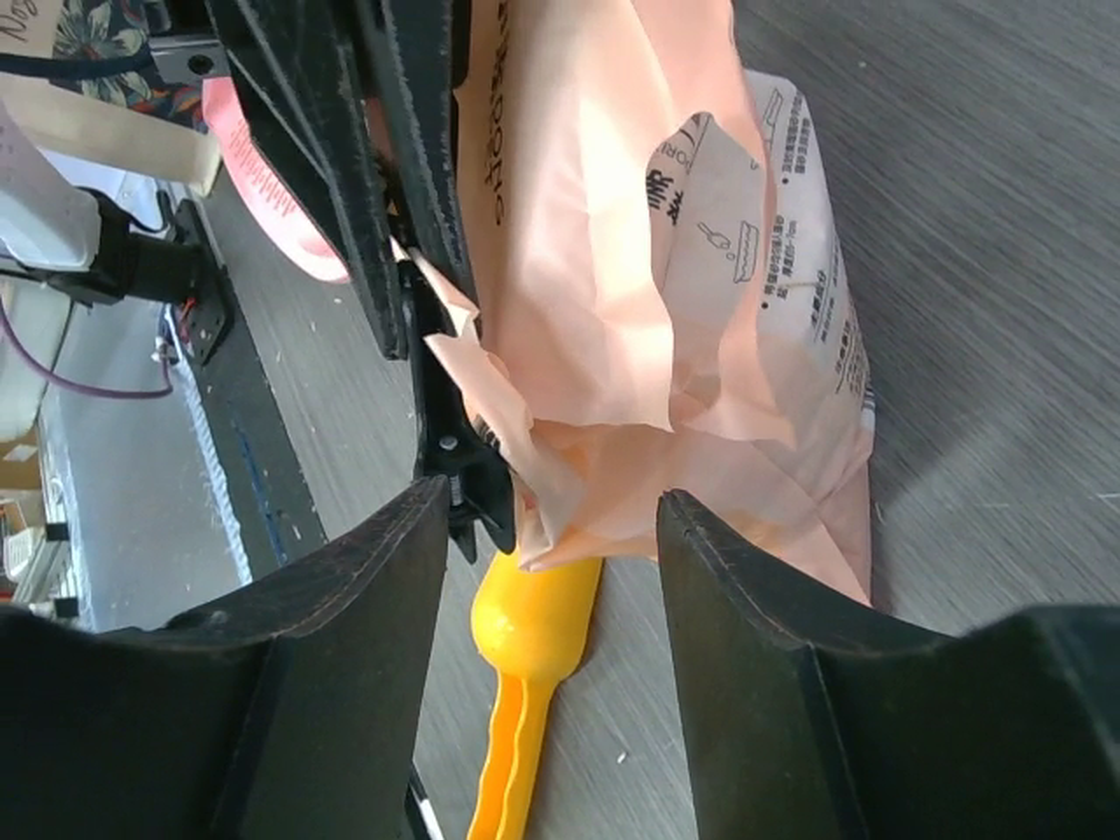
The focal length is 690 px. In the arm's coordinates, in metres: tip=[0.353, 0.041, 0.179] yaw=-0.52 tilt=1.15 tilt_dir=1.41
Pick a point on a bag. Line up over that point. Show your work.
Bag: at (671, 342)
Going straight down, the gripper lands at: (813, 512)
Error right in the picture ≈ 0.025 m (measured in the arm's xy plane; from this camera angle, the point appears left of the landing spot)
Error up in the picture ≈ 0.034 m
Picture right, in the arm's axes = (cos(yaw), sin(yaw)) = (cos(-0.52), sin(-0.52)) = (0.868, -0.497)
Picture up, in the arm's axes = (-sin(yaw), cos(yaw)) = (0.497, 0.868)
Move = error right × picture right + error up × picture up = 0.025 × (0.868, -0.497) + 0.034 × (0.497, 0.868) = (0.039, 0.017) m
Goal = tip + move = (0.353, 0.041) + (0.039, 0.017) = (0.392, 0.058) m
Length of the move = √(0.039² + 0.017²) = 0.043 m
Lined up to begin with (within 0.02 m)? 0.043 ≥ 0.02, so no
